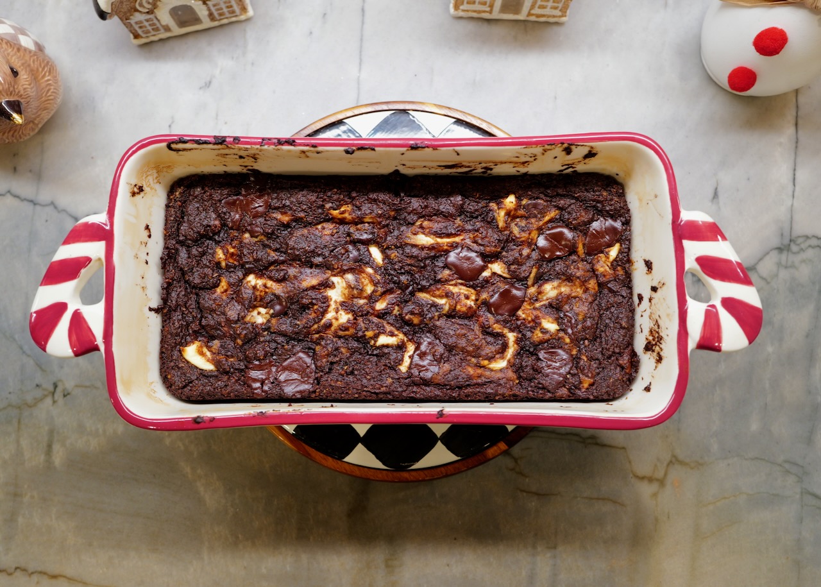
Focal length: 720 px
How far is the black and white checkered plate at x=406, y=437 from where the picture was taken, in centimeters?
34.2
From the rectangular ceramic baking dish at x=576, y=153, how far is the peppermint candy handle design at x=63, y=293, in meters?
0.221
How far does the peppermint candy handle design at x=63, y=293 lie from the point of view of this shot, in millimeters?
288
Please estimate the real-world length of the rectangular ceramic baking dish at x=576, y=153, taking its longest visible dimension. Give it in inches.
11.4
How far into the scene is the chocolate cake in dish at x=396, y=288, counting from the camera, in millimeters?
327
